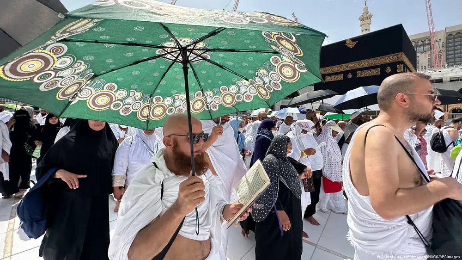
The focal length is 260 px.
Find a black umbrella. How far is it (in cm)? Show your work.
Position in the image: (312, 97)
Edges: (287, 105), (336, 92)
Span in pixels = √((336 - 287)² + (105 - 92)²) = 51 px
Actual span ≈ 81.3 cm
Depth = focal length · actual span / span in pixels = 260 · 81.3 / 51 = 414.5 cm
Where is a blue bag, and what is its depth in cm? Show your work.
Position in the image: (34, 209)
Edges: (28, 237), (50, 170)
Span in pixels = √((50 - 28)² + (237 - 170)²) = 71 px
Actual span ≈ 37.1 cm
Depth = focal length · actual span / span in pixels = 260 · 37.1 / 71 = 135.9 cm
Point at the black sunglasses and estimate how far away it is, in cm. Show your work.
Position in the image: (195, 137)
Edges: (167, 136), (208, 137)
Span in pixels = √((208 - 167)² + (137 - 136)²) = 41 px
Actual span ≈ 17.1 cm
Depth = focal length · actual span / span in pixels = 260 · 17.1 / 41 = 108.4 cm
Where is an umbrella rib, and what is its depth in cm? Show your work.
Position in the image: (115, 44)
Edges: (60, 40), (177, 47)
Span in pixels = √((177 - 60)² + (47 - 40)²) = 117 px
Actual span ≈ 40.0 cm
Depth = focal length · actual span / span in pixels = 260 · 40.0 / 117 = 88.9 cm
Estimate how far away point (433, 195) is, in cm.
94.9
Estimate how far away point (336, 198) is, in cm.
310.7
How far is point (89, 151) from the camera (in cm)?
154.2
